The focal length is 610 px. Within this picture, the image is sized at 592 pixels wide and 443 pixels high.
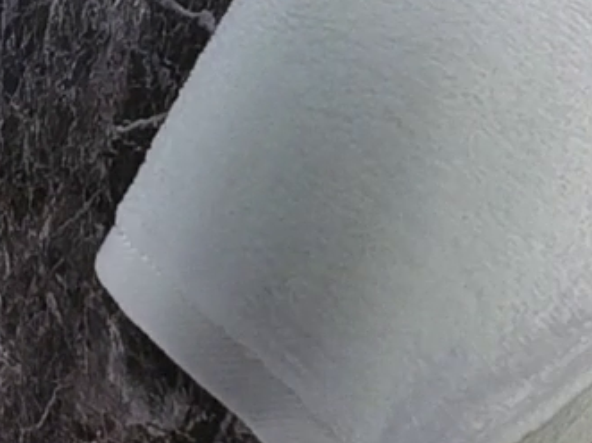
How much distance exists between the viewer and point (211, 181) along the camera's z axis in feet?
0.487

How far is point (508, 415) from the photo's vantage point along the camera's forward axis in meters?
0.111

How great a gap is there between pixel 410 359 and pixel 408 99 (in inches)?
2.10

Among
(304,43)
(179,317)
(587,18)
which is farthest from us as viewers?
(179,317)

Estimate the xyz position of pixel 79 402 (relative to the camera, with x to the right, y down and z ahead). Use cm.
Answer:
(-7.8, 6.5, 20.6)

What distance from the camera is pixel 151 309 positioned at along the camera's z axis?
163mm

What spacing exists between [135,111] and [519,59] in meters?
0.113

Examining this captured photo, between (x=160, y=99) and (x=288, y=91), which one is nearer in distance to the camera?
(x=288, y=91)

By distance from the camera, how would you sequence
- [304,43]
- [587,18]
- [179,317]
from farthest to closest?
[179,317]
[304,43]
[587,18]

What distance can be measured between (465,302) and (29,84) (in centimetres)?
17.2

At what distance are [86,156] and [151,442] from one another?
9.3 centimetres

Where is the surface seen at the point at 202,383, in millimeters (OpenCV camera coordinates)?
(-25, 43, 157)

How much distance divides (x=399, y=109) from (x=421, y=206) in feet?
0.066

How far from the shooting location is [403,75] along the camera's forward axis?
0.120 meters

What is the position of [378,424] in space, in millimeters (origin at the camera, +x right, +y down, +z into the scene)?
(17, 45, 129)

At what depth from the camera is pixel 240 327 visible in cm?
15.0

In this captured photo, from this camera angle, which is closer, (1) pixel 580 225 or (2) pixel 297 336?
(1) pixel 580 225

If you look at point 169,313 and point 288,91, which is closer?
point 288,91

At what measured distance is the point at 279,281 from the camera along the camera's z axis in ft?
0.465

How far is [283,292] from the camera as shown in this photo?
0.142 m

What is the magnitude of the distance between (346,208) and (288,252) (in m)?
0.018

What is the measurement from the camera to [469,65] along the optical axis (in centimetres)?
11.2

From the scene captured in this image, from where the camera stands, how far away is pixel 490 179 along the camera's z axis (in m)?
0.111
